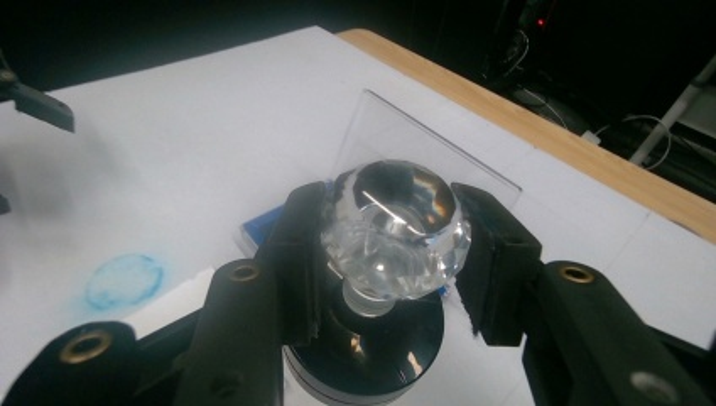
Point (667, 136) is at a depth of 137.7cm.
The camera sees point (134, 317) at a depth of 23.7cm.
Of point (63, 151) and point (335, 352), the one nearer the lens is point (335, 352).
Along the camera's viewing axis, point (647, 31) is 135.9cm out.
